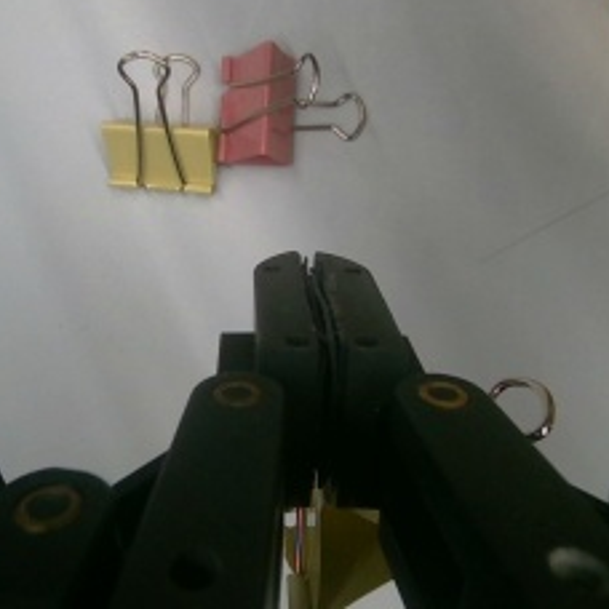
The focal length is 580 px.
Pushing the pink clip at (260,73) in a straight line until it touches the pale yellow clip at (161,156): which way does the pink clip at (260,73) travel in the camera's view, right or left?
left
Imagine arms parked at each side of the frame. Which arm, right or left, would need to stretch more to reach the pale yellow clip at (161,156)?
right
